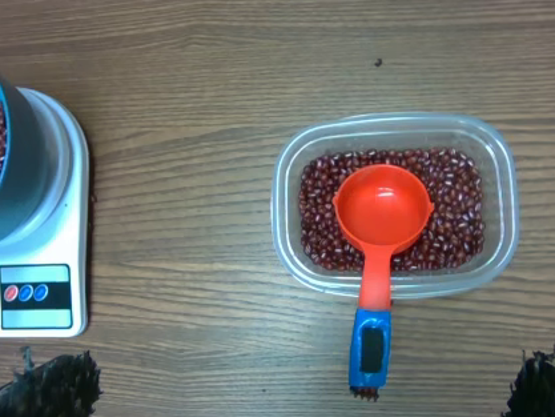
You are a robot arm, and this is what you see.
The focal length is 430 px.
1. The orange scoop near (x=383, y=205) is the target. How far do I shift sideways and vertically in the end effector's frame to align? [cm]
Right: 5.3 cm, down: 4.7 cm
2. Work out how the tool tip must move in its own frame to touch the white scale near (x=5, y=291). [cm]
Left: 26.4 cm, down: 13.8 cm, forward: 23.9 cm
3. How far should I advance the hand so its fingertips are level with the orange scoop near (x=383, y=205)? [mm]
216 mm
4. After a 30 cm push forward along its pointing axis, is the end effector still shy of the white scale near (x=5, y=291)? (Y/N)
N
